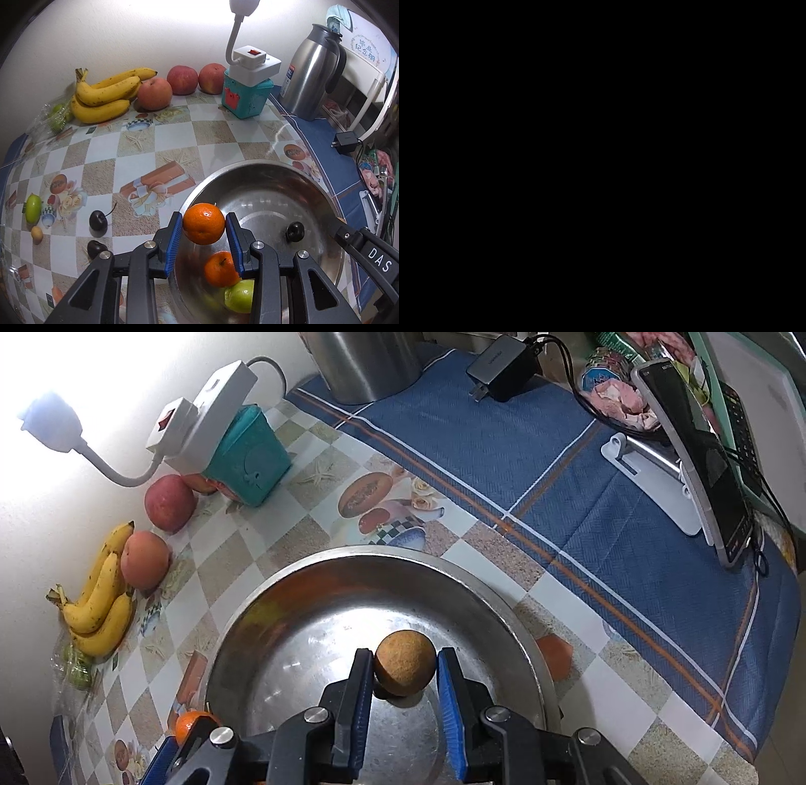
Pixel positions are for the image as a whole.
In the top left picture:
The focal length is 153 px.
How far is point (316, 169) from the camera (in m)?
0.229
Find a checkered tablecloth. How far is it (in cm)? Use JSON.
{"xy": [174, 139], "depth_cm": 24.0}
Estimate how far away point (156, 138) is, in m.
0.240
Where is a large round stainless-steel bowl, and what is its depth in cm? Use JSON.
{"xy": [249, 167], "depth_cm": 18.6}
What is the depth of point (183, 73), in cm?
27.8
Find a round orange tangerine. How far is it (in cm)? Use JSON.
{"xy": [204, 223], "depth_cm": 10.9}
